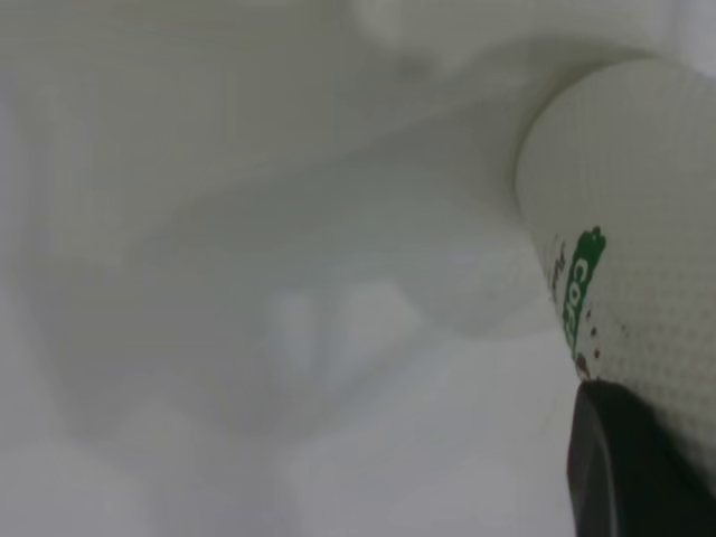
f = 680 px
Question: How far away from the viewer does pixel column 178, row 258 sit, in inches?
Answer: ~7.9 inches

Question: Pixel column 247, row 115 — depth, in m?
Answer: ~0.185 meters

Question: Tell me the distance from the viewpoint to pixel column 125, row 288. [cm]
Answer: ~20.0 centimeters

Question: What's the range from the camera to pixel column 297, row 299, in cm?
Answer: ~21.4 centimeters

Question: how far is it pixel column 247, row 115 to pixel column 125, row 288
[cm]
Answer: ~6.2 centimeters

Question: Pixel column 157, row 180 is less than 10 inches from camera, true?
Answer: yep

